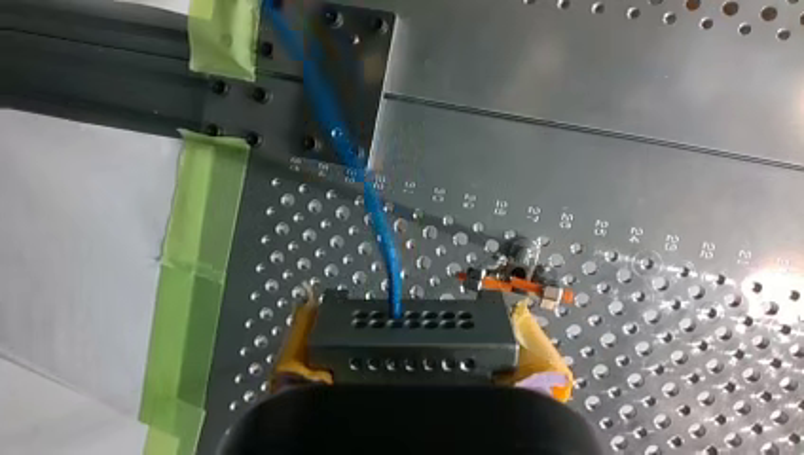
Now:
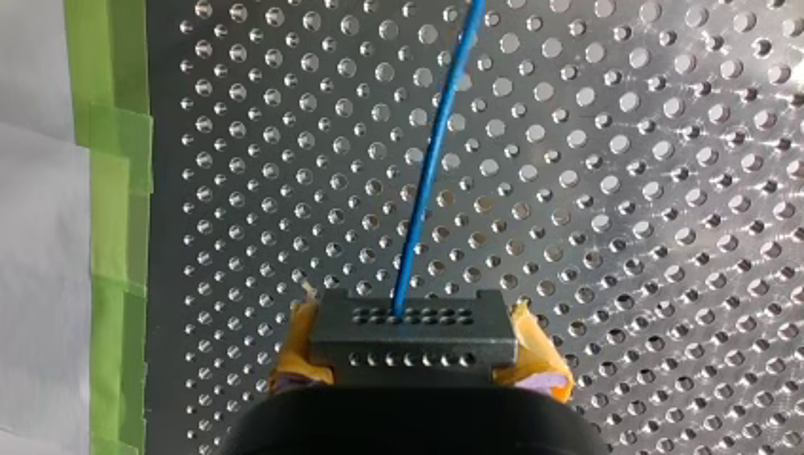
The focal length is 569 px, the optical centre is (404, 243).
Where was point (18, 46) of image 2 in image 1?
[107, 340]
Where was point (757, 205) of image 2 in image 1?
out of view
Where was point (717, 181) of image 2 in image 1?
out of view
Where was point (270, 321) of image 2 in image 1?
out of view
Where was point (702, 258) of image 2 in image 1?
out of view
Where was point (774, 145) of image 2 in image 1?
out of view
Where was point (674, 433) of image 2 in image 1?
out of view
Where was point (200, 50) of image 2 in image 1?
[252, 369]
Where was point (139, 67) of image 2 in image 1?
[202, 373]
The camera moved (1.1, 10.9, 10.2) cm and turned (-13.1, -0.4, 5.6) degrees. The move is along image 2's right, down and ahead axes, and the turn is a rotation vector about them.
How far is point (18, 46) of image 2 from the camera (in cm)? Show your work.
Same point in image 1: (107, 340)
Lens distortion: small
With the camera's turn undone = (107, 340) rotated by (13.1, 0.4, -5.6) degrees = (122, 237)
Parallax in y = 237 - 46 = 191 px
Pixels from centre = 237 - 243 = -6 px
Depth = (focal length * move down - pixels from centre * move ahead) / parallax = (569 * 10.9 - (-6) * 10.2) / 191 = (6202.1 - (-61.2)) / 191 = 6263.3 / 191 = 32.8 cm
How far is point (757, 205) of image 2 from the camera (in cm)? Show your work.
Same point in image 1: out of view, so can't triangulate
Depth: about 27.4 cm
